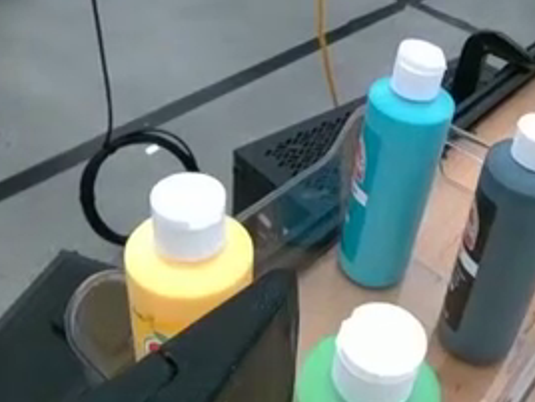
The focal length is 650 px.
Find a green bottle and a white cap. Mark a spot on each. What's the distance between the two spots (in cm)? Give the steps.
Green bottle: at (370, 397), depth ≈ 19.6 cm
White cap: at (382, 343), depth ≈ 19.5 cm
Difference across the image ≈ 1.7 cm
Depth difference = 19.6 - 19.5 = 0.1 cm
Straight-line distance = √(difference across the image² + depth difference²) = √(1.7² + 0.1²) = 1.7 cm
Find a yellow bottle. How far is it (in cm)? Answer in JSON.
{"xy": [186, 253], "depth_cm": 23.4}
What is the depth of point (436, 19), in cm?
283.7
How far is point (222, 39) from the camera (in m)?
2.46
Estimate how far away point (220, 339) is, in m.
0.08
